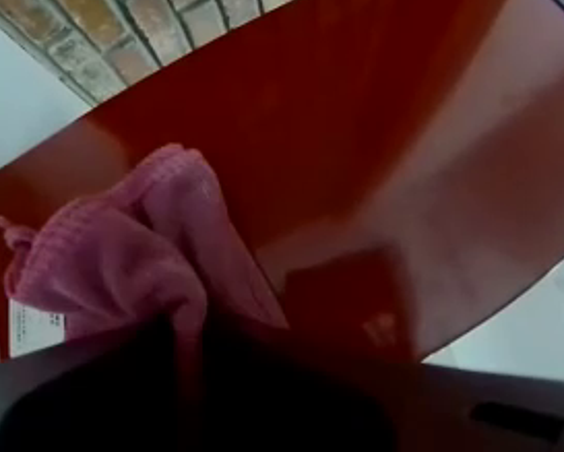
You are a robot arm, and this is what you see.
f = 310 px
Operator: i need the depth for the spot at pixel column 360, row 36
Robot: roughly 14.7 centimetres
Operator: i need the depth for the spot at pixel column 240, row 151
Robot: roughly 14.0 centimetres
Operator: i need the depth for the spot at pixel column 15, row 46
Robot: roughly 23.0 centimetres
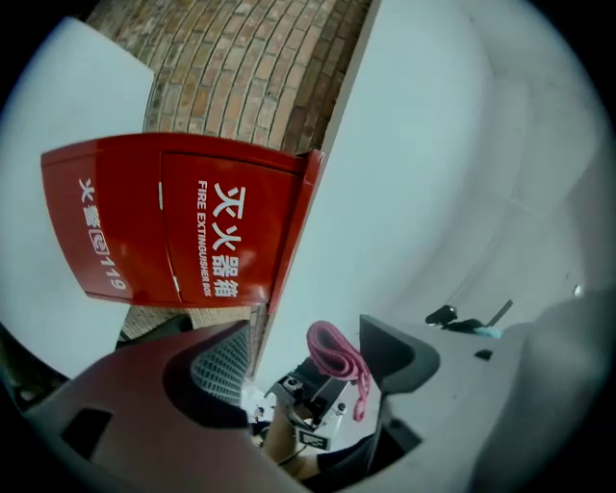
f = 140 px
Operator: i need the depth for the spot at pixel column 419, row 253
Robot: roughly 118.2 centimetres
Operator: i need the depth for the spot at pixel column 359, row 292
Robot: roughly 110.7 centimetres
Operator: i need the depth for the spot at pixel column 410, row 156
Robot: roughly 55.0 centimetres
